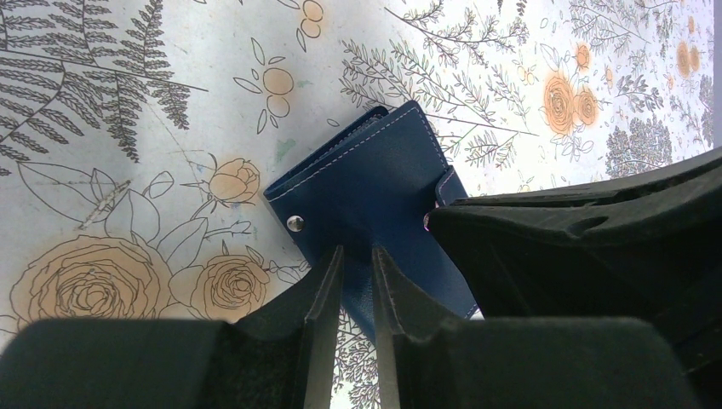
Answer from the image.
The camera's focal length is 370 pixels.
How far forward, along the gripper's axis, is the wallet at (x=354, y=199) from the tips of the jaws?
~17 mm

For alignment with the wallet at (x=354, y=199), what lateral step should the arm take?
Left: 1 mm

